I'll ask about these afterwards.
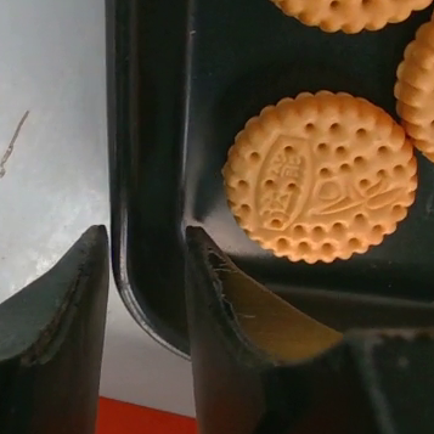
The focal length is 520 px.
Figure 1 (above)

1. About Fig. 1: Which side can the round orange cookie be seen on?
right
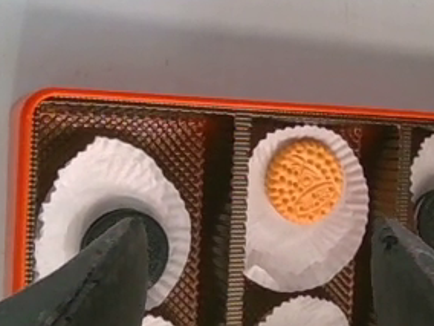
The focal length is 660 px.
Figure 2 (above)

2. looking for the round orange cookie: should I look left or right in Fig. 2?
right
